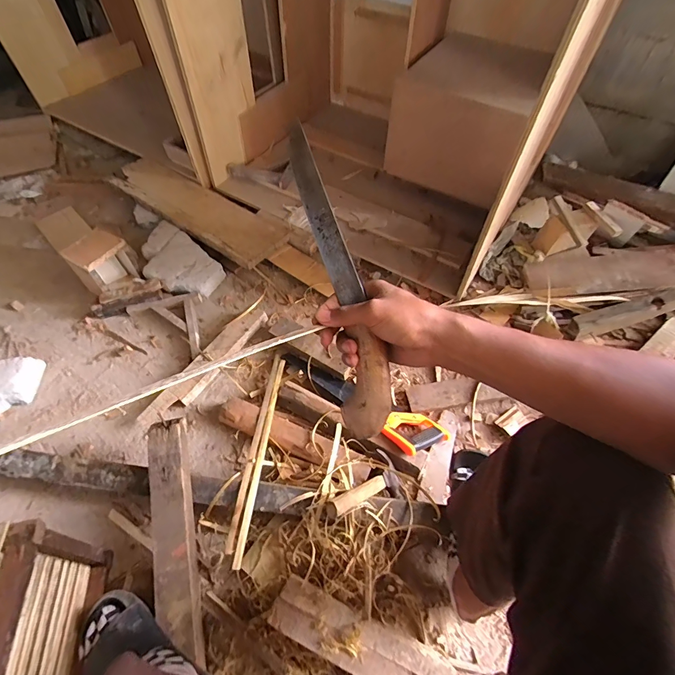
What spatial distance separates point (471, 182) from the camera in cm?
111.5

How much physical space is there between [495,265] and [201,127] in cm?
99.4

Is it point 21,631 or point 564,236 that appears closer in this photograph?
point 21,631

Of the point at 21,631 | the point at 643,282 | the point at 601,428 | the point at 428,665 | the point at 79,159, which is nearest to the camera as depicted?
the point at 601,428

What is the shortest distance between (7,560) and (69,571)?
0.183 metres

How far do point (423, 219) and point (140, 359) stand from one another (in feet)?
3.217

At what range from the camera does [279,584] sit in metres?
0.677

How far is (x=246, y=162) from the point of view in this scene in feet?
4.362

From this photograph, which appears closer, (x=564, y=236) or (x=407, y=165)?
(x=564, y=236)

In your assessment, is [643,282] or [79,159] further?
[79,159]

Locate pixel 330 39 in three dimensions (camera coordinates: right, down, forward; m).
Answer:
(-0.028, -1.161, 1.442)

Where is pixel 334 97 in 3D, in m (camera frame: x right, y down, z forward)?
(-0.014, -1.043, 1.603)

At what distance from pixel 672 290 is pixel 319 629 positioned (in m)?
1.168

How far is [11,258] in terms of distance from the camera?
116.4 cm

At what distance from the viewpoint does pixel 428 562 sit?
738 millimetres

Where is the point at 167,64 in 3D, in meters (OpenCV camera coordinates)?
(-0.457, -0.733, 0.994)

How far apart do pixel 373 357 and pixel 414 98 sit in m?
0.939

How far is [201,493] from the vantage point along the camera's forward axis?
75.2cm

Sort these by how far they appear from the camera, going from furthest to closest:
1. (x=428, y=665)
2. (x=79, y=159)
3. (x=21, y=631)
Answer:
(x=79, y=159)
(x=428, y=665)
(x=21, y=631)

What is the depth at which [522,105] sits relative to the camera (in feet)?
3.642

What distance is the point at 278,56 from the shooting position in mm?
1290

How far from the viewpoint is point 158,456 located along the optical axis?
72.9 cm

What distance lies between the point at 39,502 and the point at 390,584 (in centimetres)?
75.5
